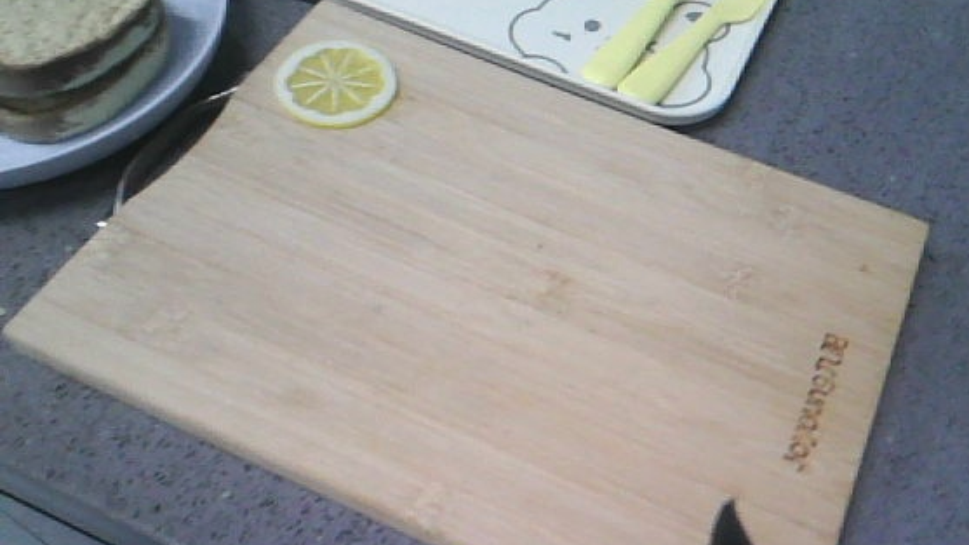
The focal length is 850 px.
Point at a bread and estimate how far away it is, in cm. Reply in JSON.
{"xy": [82, 40], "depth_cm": 38.5}
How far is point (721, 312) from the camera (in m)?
0.366
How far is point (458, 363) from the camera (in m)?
0.345
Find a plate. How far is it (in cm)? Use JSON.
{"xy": [192, 40], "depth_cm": 42.8}
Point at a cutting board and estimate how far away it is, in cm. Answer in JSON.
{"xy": [534, 326], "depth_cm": 35.7}
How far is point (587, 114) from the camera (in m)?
0.420
